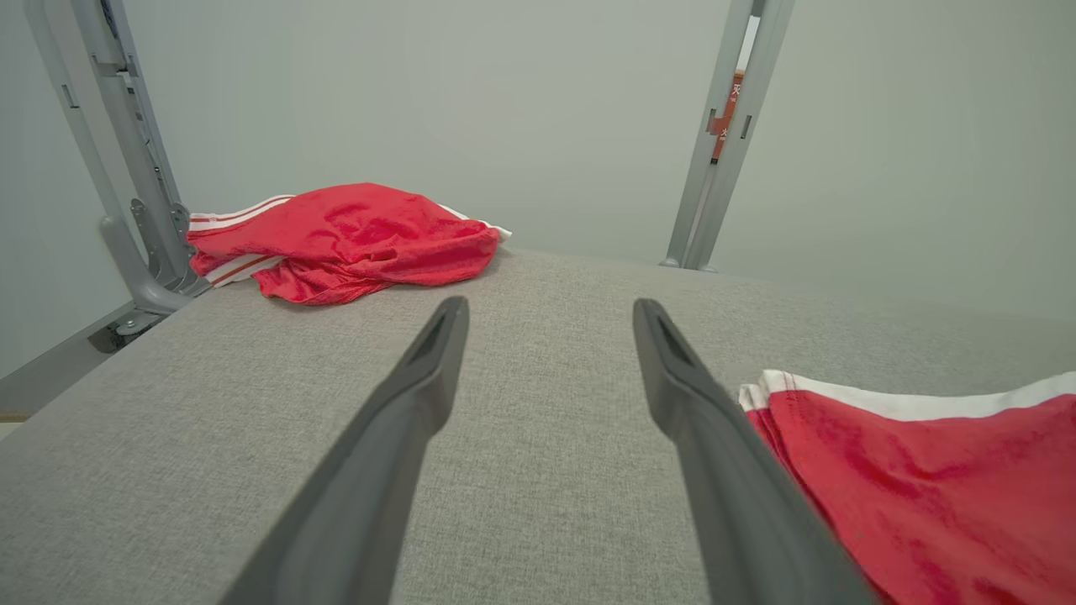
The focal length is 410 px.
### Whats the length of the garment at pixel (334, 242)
It's about 0.261 metres long.

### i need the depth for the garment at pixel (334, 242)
Around 0.365 metres.

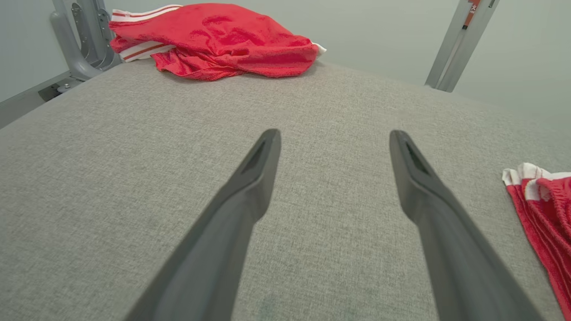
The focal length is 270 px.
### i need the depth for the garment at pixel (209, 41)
Around 0.359 metres.

